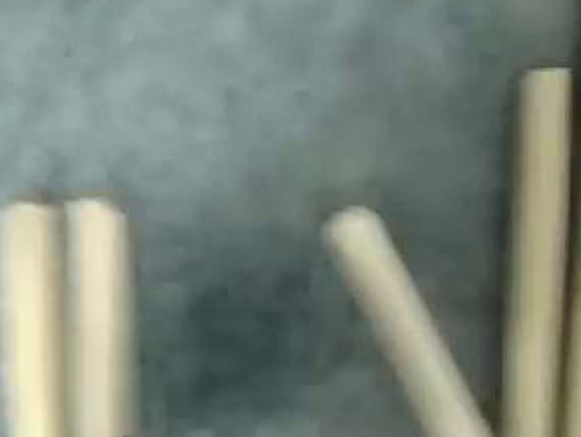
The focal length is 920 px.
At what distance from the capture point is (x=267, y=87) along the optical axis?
0.388 feet

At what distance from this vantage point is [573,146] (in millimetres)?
128

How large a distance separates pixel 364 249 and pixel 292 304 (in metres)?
0.012

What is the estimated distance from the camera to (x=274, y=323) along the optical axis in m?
0.126

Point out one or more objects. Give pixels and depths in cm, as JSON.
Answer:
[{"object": "pinched chopstick", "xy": [99, 310], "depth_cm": 12.2}]

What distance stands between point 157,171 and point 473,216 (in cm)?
4.2

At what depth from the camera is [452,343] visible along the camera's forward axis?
13.2 cm

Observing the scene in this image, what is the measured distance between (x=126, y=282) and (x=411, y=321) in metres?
0.040

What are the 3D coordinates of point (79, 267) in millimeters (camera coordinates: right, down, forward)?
(-28, 6, 120)

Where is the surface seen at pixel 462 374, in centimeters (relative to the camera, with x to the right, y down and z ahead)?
(2.5, 2.2, 13.3)

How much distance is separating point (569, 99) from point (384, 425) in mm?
50

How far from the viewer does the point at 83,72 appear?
0.114 m

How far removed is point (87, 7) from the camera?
113 mm

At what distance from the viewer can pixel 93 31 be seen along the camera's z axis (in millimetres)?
114

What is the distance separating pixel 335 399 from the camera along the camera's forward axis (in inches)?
5.14
